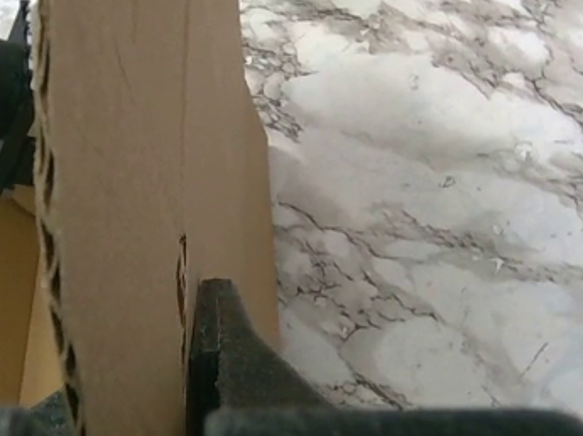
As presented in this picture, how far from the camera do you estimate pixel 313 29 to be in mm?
487

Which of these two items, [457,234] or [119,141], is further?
[457,234]

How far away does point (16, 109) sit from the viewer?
13.68 inches

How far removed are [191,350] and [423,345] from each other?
27.0cm

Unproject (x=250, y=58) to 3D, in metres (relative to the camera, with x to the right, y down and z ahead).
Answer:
(-0.031, -0.119, 0.494)

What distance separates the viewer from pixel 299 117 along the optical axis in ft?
1.481

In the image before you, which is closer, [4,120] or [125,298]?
[125,298]

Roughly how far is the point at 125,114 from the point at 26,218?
1.315ft

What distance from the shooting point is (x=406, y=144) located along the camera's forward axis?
1.362 feet

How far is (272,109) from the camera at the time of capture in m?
0.462

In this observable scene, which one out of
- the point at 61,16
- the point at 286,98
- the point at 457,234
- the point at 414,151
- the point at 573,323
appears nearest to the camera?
the point at 61,16

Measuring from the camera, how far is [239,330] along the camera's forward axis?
0.355 feet

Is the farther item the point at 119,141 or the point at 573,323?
the point at 573,323

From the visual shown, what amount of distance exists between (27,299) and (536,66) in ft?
1.179

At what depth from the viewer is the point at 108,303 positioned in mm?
73

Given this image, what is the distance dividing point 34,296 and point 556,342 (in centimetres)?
32.4

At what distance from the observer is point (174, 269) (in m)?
0.100

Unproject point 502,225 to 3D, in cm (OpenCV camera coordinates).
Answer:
(11.3, 0.4, 37.0)

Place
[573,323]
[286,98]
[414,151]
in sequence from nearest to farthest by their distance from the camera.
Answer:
[573,323] → [414,151] → [286,98]

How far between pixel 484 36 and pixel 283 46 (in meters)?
0.140

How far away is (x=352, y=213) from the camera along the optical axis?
403mm

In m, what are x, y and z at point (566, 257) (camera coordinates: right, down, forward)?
(0.139, 0.020, 0.352)

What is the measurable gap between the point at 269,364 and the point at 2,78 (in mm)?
303
